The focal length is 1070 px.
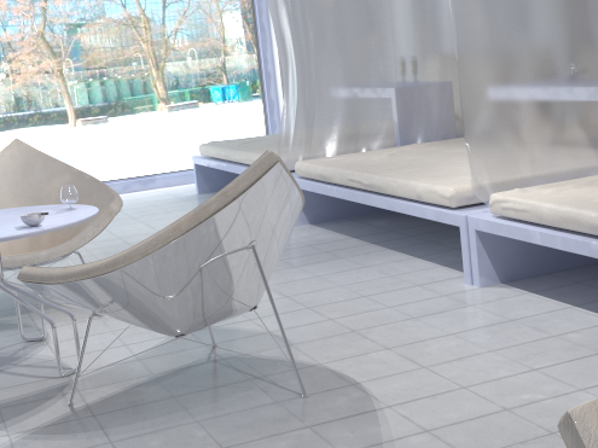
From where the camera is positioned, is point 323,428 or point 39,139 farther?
point 39,139

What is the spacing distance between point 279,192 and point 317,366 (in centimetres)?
66

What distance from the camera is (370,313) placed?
420cm

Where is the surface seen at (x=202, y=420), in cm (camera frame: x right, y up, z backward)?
(-28, -58, -319)

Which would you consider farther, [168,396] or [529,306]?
[529,306]

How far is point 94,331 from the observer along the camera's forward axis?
4431 mm

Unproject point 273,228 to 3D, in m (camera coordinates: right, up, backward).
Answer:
(-0.08, -0.01, -3.38)

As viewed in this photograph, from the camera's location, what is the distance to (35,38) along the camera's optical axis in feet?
33.8

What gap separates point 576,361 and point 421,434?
71 centimetres

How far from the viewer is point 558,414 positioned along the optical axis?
2880 mm

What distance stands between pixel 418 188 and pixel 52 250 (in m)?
1.61

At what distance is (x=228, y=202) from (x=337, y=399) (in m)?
0.68

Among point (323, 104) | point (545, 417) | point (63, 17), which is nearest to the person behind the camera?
point (545, 417)

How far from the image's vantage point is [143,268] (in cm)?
313

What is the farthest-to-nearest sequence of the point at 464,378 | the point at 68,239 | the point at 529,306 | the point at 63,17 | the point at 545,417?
the point at 63,17 → the point at 68,239 → the point at 529,306 → the point at 464,378 → the point at 545,417

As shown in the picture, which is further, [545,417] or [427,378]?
[427,378]

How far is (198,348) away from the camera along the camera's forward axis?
399cm

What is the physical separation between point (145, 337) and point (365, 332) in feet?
2.93

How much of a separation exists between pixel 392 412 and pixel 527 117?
1.83 meters

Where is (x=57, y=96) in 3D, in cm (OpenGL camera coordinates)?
(-231, 123, -1044)

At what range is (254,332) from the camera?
412 centimetres

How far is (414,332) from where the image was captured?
3851 millimetres

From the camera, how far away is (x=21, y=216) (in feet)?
12.3
